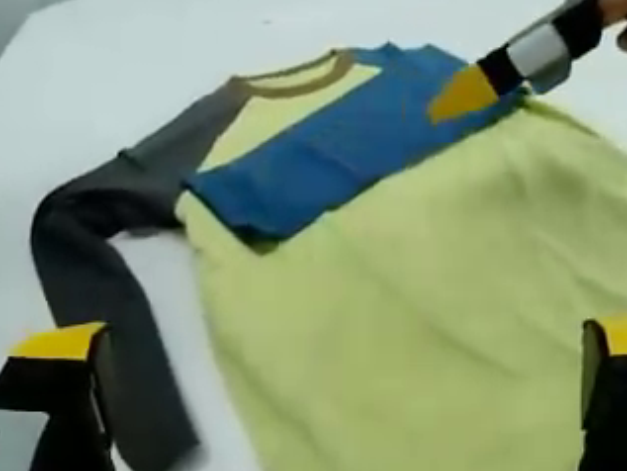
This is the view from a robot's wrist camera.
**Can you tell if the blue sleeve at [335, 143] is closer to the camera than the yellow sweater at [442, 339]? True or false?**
False.

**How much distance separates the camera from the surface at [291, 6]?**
57.5cm or so.

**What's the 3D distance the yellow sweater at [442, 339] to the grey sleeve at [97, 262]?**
About 21.8cm, straight-line.

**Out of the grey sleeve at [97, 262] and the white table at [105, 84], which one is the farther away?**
The white table is deeper.

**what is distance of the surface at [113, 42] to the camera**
54.9cm or so.

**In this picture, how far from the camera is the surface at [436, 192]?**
Depth: 28.3cm.

